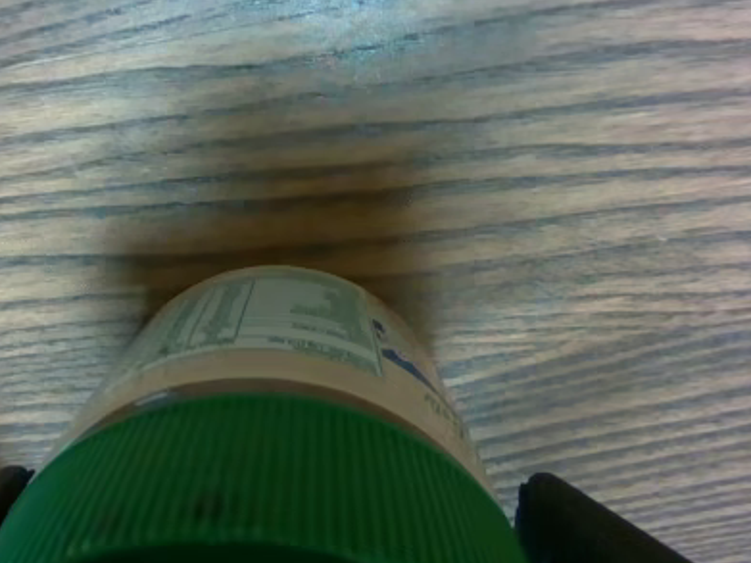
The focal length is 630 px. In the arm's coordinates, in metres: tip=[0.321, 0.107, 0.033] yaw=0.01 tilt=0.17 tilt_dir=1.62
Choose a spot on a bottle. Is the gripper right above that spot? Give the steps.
Bottle: pixel (273, 342)
Spot straight below the gripper: (286, 387)
Error right in the image ≈ -0.002 m
Error up in the image ≈ 0.026 m
Image right, in the arm's axes = (cos(yaw), sin(yaw)) = (cos(0.01), sin(0.01)) = (1.000, 0.010)
Image up, in the arm's axes = (-sin(yaw), cos(yaw)) = (-0.010, 1.000)
Move = error right × image right + error up × image up = -0.002 × (1.000, 0.010) + 0.026 × (-0.010, 1.000) = (-0.002, 0.026) m
Goal = tip + move = (0.321, 0.107) + (-0.002, 0.026) = (0.319, 0.133) m
Length of the move = √((-0.002)² + 0.026²) = 0.026 m
Lined up (within 0.02 m)? 0.026 ≥ 0.02, so no
